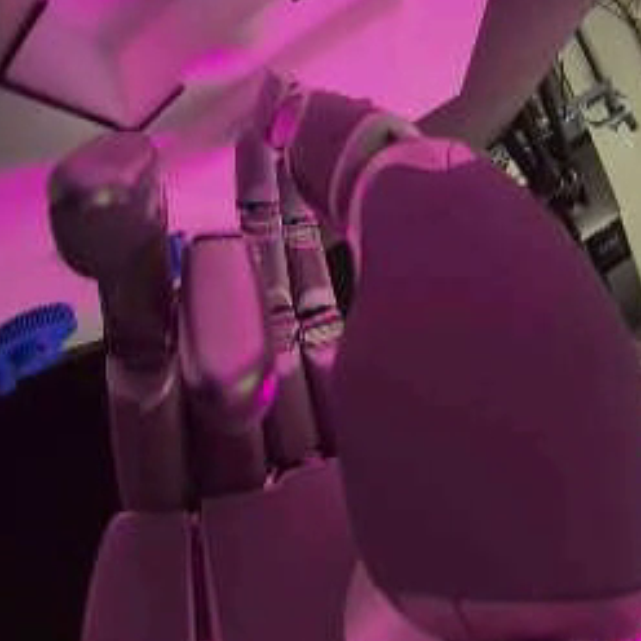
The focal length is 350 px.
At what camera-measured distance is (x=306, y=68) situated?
116 millimetres

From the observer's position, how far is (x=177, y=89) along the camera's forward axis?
78 mm

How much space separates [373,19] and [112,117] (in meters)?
0.094

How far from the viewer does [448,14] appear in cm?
12.6

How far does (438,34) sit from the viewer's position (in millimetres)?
140

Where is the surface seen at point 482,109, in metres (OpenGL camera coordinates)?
(0.174, 0.183, -0.322)

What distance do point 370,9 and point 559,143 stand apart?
0.583 meters

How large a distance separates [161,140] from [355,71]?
8.4 cm

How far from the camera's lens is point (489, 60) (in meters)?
0.207

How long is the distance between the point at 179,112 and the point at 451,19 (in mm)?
128

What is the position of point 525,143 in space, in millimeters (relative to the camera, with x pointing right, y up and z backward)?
(367, 249, -517)

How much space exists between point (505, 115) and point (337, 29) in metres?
0.414

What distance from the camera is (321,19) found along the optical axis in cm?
10.0

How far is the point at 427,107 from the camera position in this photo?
231mm

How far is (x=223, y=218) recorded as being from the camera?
0.210 meters

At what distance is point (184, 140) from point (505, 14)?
184mm

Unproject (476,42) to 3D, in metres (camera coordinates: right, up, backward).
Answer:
(0.093, 0.136, -0.170)

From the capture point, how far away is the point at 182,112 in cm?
10.8
